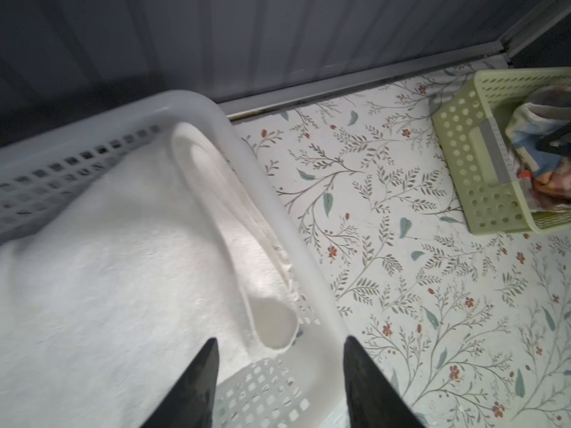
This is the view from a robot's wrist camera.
viewer distance to the spot at pixel (x=73, y=149): 0.17m
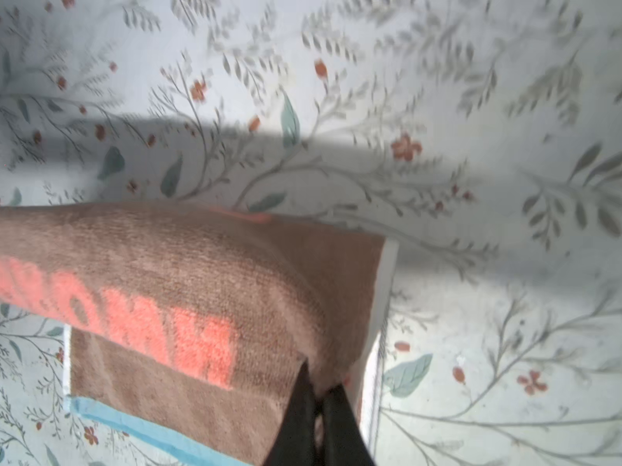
viewer distance to the spot at pixel (x=69, y=136): 0.22m
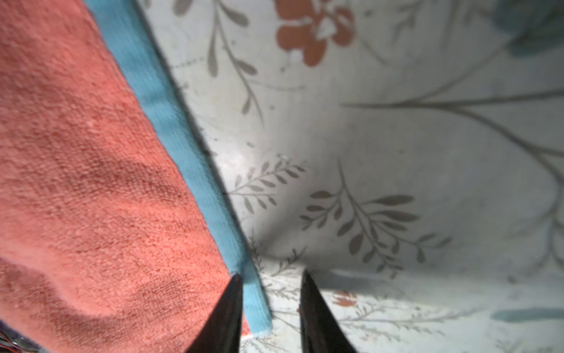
viewer distance to the spot at pixel (x=329, y=328): 0.06m
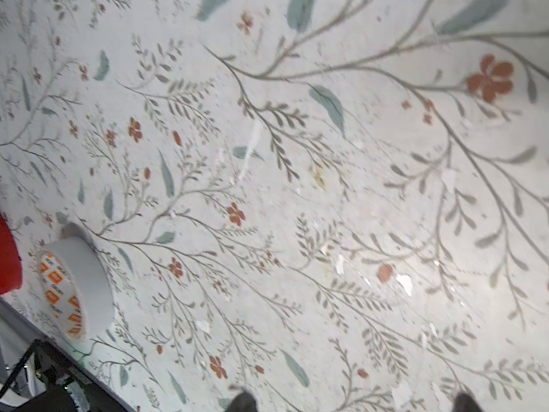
viewer distance to the spot at pixel (x=331, y=228): 0.20m
